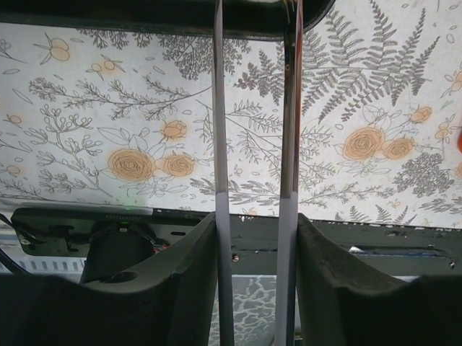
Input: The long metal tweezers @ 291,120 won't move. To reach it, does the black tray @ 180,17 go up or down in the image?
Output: down
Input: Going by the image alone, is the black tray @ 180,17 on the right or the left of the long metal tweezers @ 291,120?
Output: left
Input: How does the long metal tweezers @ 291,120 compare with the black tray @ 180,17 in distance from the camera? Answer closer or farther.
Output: closer
